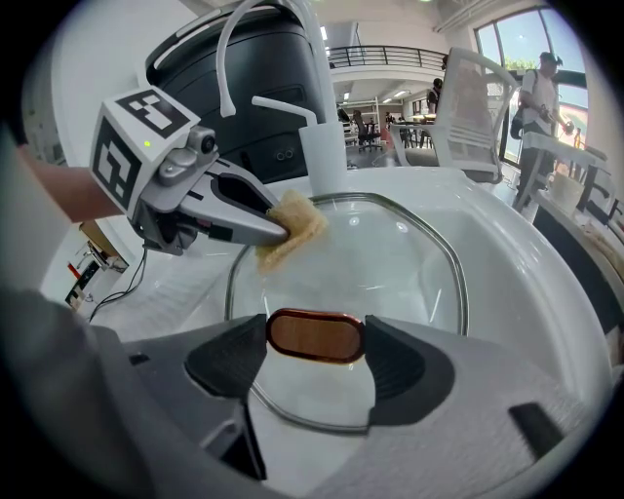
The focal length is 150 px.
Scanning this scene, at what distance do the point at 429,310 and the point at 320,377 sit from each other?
0.212 m

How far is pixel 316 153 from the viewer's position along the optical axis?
0.166m

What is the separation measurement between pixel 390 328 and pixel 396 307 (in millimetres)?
211

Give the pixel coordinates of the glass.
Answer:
(390, 262)

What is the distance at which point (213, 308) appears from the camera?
24.5cm

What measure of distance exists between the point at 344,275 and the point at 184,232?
23.9 centimetres

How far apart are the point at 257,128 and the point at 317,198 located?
32.6 cm

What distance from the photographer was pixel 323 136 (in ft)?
0.487

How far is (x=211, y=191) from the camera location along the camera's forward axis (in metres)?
0.114

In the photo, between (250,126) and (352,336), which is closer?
(352,336)

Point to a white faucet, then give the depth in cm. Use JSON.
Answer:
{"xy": [321, 146], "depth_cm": 15.7}

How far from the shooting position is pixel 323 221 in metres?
0.147

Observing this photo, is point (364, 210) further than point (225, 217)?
Yes

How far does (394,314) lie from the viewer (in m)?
0.224

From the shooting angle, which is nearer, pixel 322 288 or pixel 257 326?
pixel 257 326

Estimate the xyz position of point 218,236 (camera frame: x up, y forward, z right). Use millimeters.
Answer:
(6, 121, -91)

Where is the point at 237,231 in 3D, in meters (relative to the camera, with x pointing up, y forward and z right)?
(0.010, 0.123, -0.072)

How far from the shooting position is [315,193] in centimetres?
21.3

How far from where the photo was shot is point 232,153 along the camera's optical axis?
355mm
